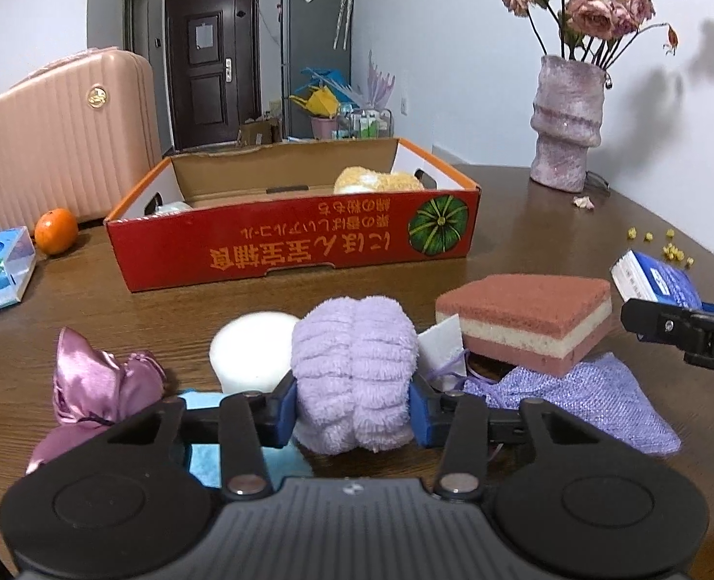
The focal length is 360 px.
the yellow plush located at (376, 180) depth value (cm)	35.9
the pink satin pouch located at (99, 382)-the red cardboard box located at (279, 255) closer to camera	pink satin pouch
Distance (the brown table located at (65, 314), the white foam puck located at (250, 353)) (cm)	22.2
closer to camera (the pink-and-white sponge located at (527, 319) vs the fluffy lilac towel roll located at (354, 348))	fluffy lilac towel roll
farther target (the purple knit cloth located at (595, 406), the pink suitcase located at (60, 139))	pink suitcase
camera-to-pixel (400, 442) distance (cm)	13.3
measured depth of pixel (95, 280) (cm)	30.0
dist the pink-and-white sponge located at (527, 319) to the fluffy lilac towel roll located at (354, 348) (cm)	9.3
